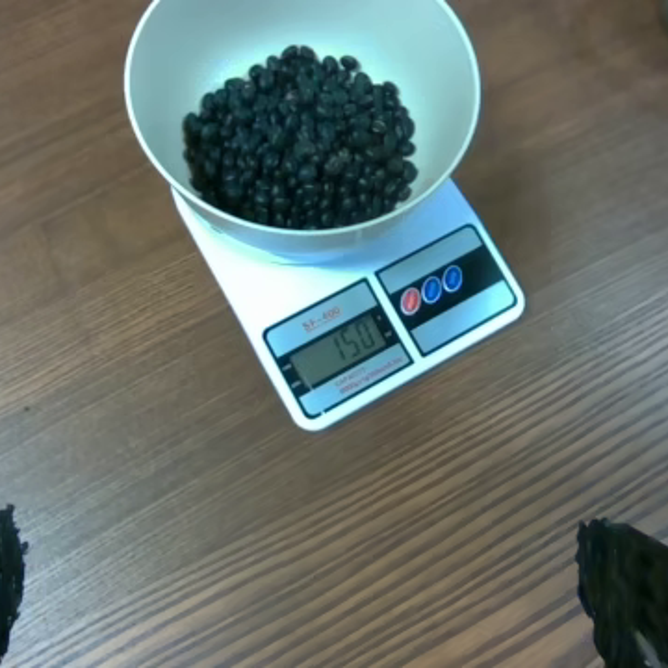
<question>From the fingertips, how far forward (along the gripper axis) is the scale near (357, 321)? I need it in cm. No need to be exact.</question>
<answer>Roughly 23 cm.</answer>
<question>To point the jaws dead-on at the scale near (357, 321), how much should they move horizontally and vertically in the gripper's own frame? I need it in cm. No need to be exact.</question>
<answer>Move 2 cm to the right and 7 cm down.</answer>
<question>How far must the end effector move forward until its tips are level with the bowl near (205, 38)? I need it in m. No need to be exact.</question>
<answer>The bowl near (205, 38): 0.29 m.</answer>
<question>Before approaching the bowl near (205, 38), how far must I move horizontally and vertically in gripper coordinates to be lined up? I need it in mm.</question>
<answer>To center the bowl near (205, 38) on the tool axis, the gripper moves 60 mm to the left and 74 mm up.</answer>
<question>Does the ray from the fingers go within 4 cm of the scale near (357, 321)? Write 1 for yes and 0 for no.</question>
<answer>0</answer>
